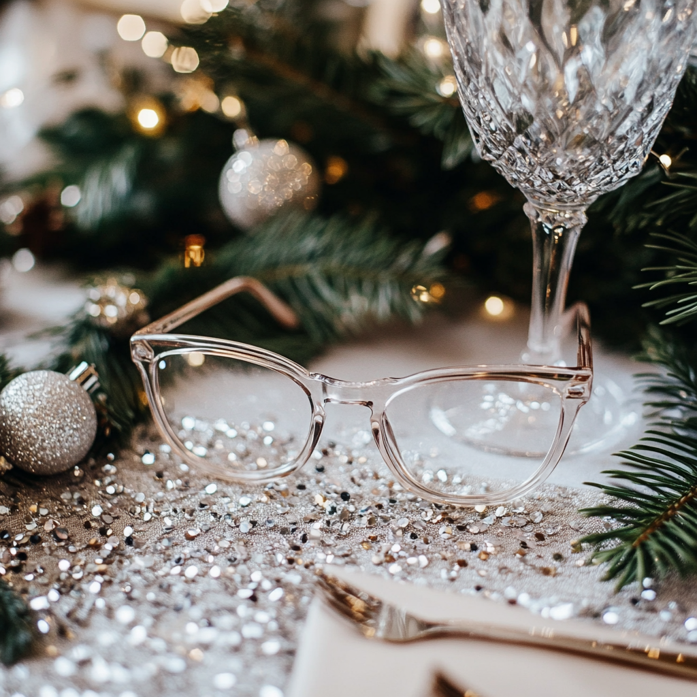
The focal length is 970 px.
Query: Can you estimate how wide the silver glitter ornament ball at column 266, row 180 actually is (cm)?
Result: 4.0 cm.
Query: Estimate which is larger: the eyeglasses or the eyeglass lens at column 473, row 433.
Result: The eyeglasses.
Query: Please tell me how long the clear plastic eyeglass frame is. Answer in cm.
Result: 13.3 cm.
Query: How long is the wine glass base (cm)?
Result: 6.7 cm.
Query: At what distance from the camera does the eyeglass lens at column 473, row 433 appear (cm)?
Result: 31.2 cm.
